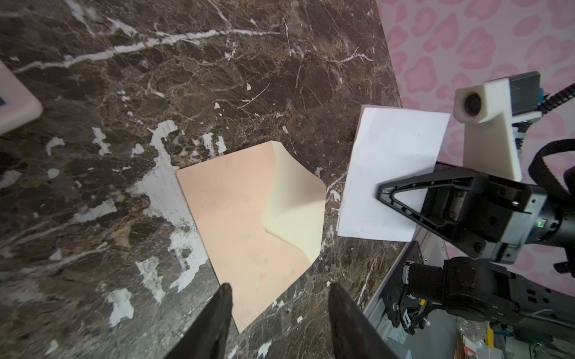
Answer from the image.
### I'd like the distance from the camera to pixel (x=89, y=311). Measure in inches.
5.4

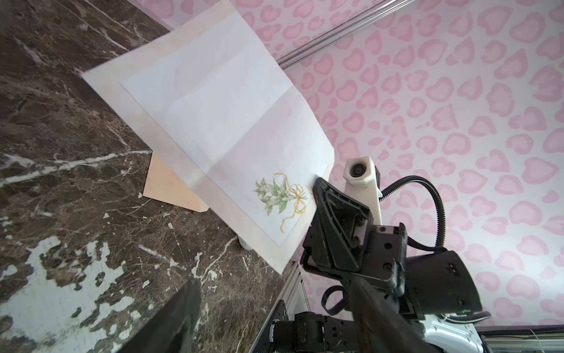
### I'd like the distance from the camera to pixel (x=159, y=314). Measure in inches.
2.8

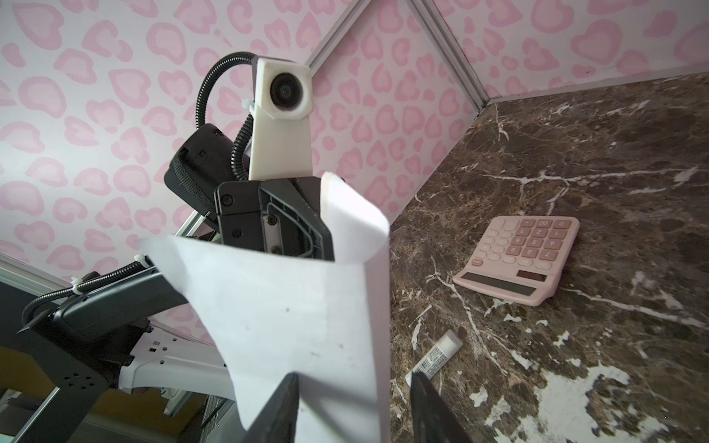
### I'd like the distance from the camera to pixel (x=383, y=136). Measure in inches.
27.2

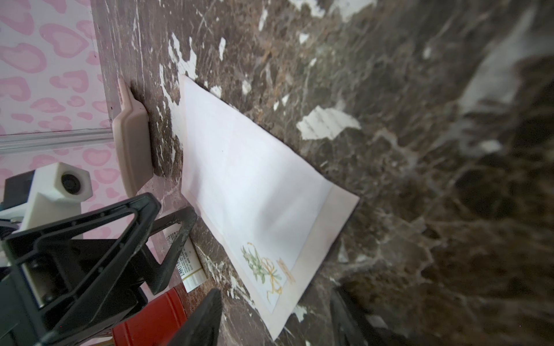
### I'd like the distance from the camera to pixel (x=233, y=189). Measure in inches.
5.6

